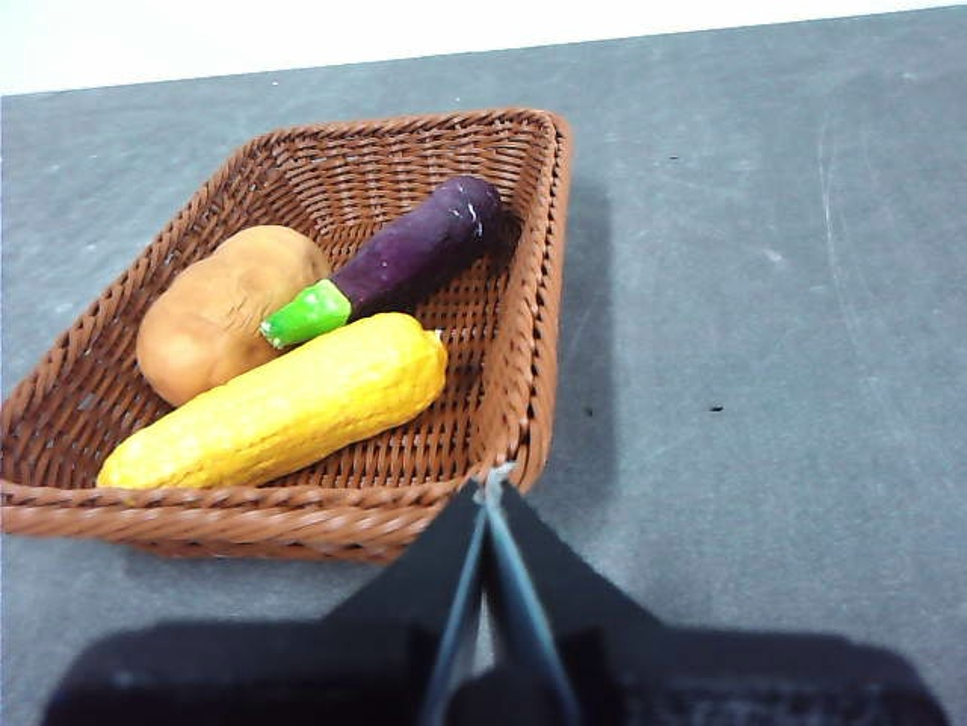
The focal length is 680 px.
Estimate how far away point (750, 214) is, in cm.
39.6
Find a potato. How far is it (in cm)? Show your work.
Pixel: (200, 339)
Endpoints: (143, 375), (319, 249)
Size in pixels = √((319 − 143)² + (375 − 249)²) = 216 px
True size ≈ 8.8 cm
Depth = focal length × true size ÷ size in pixels = 680 × 8.8 ÷ 216 = 27.7 cm
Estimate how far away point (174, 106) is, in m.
0.673
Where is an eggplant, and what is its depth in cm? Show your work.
Pixel: (447, 230)
Endpoints: (366, 244), (410, 302)
Size in pixels = √((410 − 366)² + (302 − 244)²) = 73 px
True size ≈ 3.1 cm
Depth = focal length × true size ÷ size in pixels = 680 × 3.1 ÷ 73 = 28.9 cm
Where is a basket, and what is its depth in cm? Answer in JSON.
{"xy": [327, 180], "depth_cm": 41.0}
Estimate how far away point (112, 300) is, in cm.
28.6
